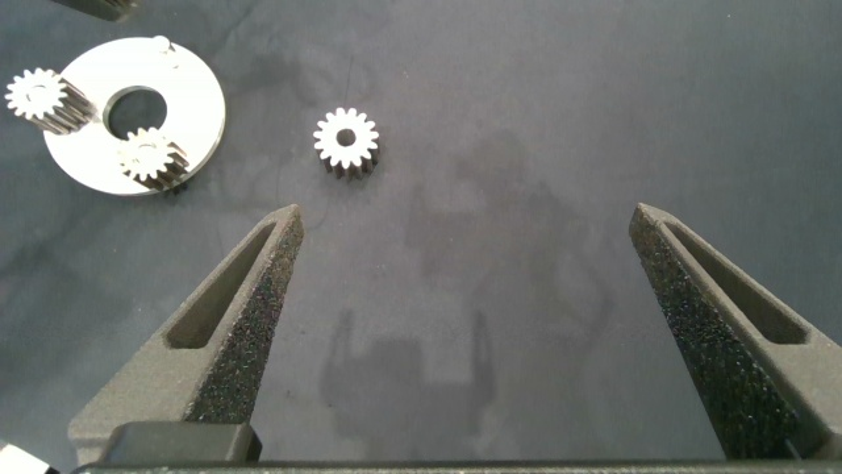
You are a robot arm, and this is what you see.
Edge to edge, the large gear @ column 346, row 136 spans 1.9 inches.
Looking through the camera, the large gear @ column 346, row 136 is about 13.7 inches away.
The distance from the camera to the smaller gear @ column 153, row 159 is 12.4 inches.
